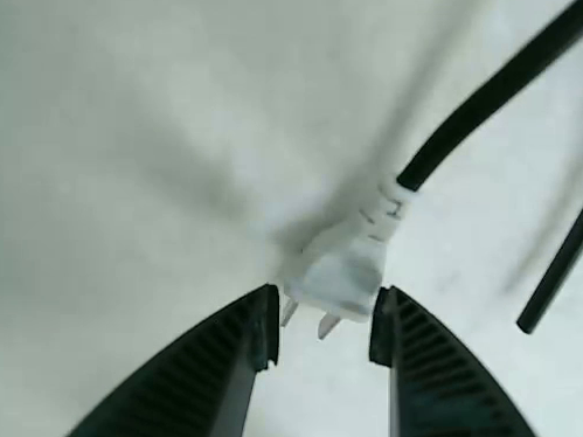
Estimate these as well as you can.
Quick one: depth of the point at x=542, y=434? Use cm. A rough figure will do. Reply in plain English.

In camera coordinates, the point at x=542, y=434 has a depth of 19 centimetres.

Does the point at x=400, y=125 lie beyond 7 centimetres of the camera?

Yes.

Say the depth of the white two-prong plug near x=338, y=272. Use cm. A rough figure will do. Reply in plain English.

The white two-prong plug near x=338, y=272 appears at a camera distance of 13 centimetres.

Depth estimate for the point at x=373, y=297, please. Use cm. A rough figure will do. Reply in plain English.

The depth of the point at x=373, y=297 is 13 centimetres.

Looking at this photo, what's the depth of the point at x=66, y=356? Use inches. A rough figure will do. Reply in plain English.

The estimated depth of the point at x=66, y=356 from the camera is 7 inches.

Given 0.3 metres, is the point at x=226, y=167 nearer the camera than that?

Yes.

